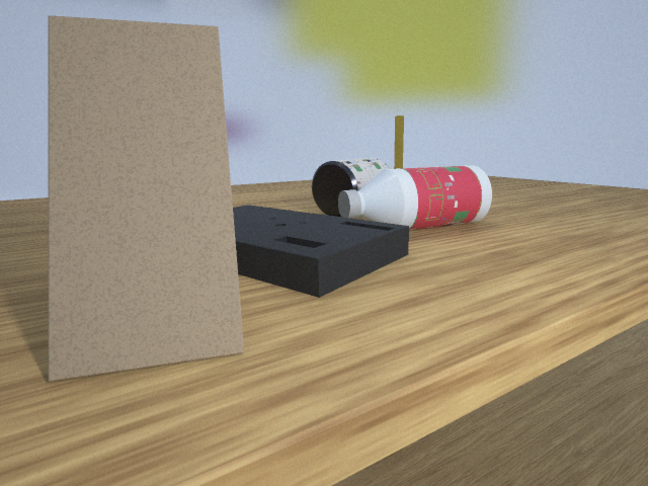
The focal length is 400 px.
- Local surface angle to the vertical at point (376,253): 0°
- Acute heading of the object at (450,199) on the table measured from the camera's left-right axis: 22°
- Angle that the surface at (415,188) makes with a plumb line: 28°
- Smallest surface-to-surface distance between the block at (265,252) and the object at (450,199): 15 mm
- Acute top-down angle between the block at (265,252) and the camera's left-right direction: 40°
